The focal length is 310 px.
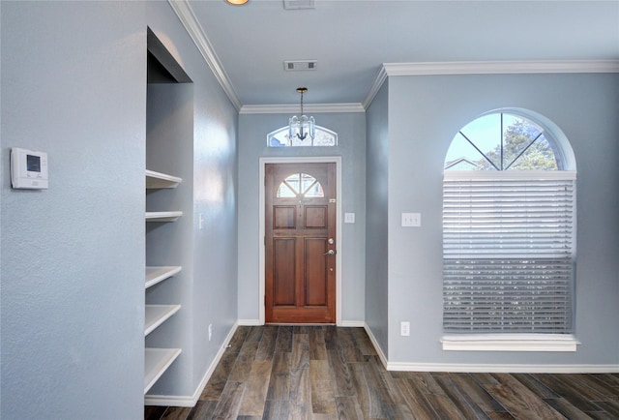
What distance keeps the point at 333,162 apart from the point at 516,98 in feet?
6.28

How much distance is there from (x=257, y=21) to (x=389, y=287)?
2.31 meters

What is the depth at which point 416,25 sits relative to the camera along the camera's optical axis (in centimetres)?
215

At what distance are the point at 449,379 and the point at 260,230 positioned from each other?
8.00ft

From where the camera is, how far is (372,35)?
226 centimetres

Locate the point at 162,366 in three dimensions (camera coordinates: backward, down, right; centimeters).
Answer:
(-194, 97, -91)

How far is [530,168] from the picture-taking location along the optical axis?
111 inches

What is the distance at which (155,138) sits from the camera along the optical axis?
224 cm

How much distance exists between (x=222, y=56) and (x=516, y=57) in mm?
2432

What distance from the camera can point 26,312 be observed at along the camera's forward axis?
84cm

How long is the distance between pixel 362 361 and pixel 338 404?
72cm

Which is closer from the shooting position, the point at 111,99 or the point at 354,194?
the point at 111,99

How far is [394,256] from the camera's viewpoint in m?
2.75

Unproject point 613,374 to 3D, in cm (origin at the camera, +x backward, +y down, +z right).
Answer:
(-268, 140, 260)

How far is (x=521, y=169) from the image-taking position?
2811 millimetres

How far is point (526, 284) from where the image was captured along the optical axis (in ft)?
8.97

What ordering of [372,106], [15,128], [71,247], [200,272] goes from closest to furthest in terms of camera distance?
[15,128]
[71,247]
[200,272]
[372,106]

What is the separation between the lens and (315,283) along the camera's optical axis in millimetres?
3844

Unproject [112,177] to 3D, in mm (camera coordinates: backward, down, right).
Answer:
(-1239, -128, -780)

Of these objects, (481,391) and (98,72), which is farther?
(481,391)

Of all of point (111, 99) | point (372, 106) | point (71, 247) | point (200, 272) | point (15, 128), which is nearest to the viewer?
point (15, 128)

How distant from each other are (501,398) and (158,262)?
2703 millimetres

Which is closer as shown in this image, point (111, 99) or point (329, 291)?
point (111, 99)
